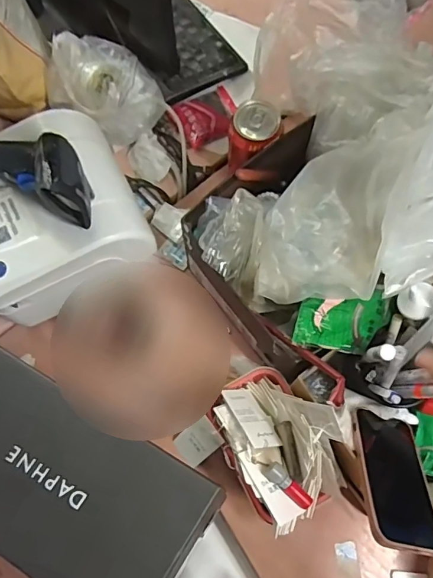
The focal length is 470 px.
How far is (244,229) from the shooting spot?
49.2 cm

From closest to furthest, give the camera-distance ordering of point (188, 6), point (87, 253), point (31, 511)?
point (31, 511), point (87, 253), point (188, 6)

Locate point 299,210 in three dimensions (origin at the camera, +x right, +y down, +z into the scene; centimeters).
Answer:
(8.6, -7.4, 49.4)

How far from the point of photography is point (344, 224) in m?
0.473

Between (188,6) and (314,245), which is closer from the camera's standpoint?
(314,245)

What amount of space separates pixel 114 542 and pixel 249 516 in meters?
0.172

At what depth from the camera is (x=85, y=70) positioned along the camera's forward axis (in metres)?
0.600

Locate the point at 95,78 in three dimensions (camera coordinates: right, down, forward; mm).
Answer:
(-138, -236, 608)

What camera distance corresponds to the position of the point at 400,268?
422 millimetres

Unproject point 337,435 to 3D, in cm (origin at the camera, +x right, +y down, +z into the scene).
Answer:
(11.9, 14.6, 43.5)

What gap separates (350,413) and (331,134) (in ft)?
1.030

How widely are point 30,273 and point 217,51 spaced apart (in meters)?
0.430

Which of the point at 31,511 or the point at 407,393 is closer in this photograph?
the point at 31,511

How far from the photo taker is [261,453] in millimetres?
445

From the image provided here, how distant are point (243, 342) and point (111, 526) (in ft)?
0.875

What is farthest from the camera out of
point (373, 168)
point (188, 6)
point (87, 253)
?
point (188, 6)

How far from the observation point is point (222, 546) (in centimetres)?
48.9

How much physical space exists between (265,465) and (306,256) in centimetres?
21.3

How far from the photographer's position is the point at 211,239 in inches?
18.81

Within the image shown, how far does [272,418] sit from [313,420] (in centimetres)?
5.5

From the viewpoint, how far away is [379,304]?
1.553ft

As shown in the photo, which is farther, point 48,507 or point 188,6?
point 188,6

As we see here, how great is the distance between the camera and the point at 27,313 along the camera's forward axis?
0.555 meters
